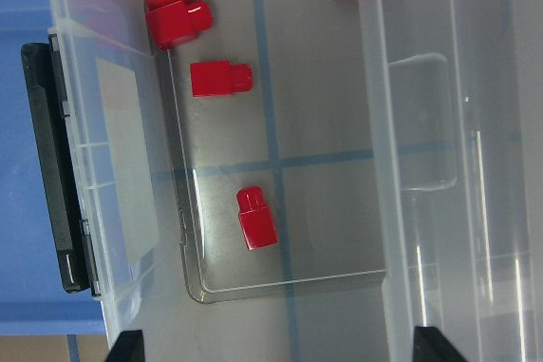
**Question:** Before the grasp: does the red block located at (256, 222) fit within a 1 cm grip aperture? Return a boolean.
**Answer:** false

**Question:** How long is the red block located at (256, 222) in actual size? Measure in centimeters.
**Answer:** 5.9

